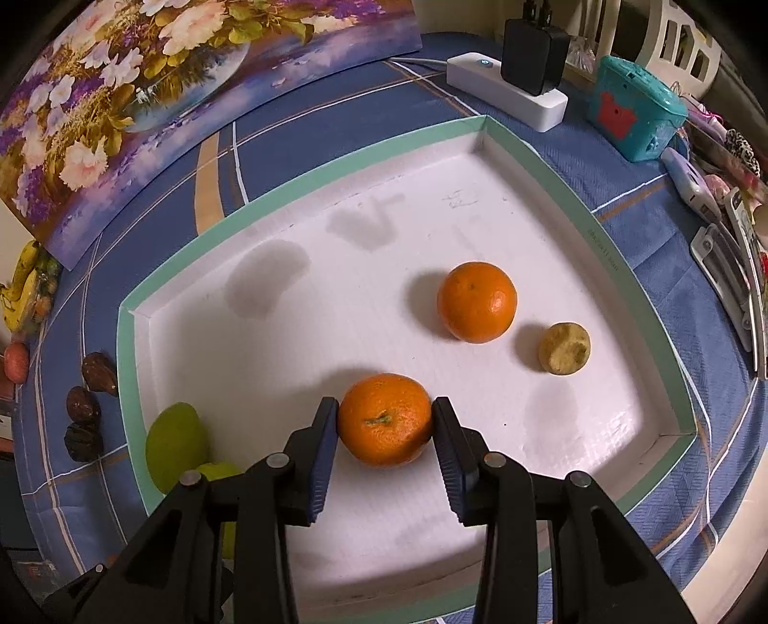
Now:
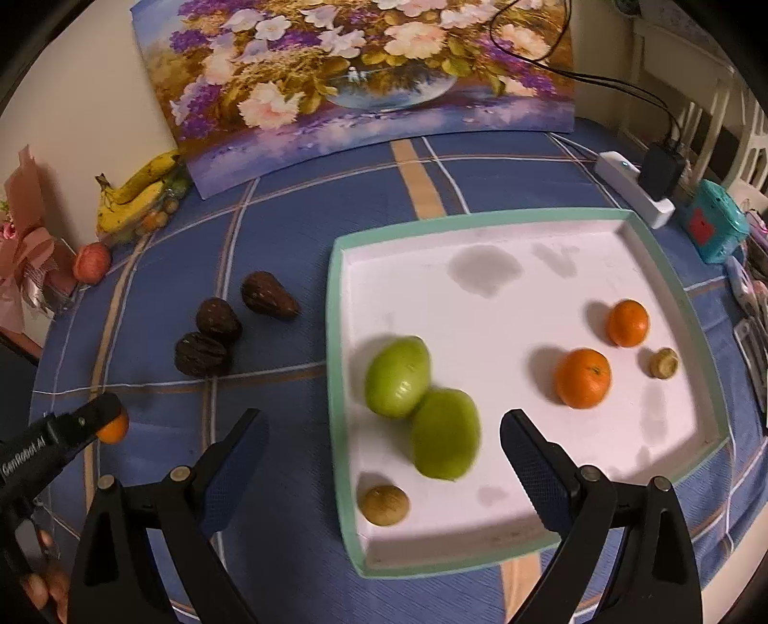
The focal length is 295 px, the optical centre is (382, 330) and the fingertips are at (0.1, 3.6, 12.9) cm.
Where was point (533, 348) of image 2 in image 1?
[322, 377]
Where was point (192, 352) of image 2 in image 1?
[72, 444]
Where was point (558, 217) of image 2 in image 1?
[360, 163]
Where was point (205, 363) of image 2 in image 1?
[83, 451]
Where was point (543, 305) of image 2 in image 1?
[338, 305]
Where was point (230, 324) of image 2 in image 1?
[87, 410]
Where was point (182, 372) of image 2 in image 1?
[76, 460]
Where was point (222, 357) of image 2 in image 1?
[89, 443]
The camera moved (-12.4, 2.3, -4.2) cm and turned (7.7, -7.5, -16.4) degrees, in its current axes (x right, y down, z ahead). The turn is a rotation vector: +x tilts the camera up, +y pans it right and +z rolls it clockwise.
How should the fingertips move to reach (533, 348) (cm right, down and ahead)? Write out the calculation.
Match in image 1: (322, 377)
Lens distortion: too large to triangulate
Estimated depth ≈ 18.6 cm
Right of the camera ≈ 10.5 cm
Down from the camera ≈ 1.3 cm
Offset = (right, down, depth) - fingertips = (10.5, 1.3, 18.6) - (0.1, 3.6, 12.9) = (10.4, -2.3, 5.7) cm
If I closed now, would that point be between the fingertips? no
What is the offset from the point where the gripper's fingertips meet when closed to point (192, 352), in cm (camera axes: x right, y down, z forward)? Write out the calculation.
Match in image 1: (72, 444)
Lens distortion: too large to triangulate
Estimated depth ≈ 20.3 cm
Right of the camera ≈ -15.4 cm
Down from the camera ≈ 1.8 cm
Offset = (right, down, depth) - fingertips = (-15.4, 1.8, 20.3) - (0.1, 3.6, 12.9) = (-15.5, -1.8, 7.4) cm
If I closed now, would that point be between the fingertips? no
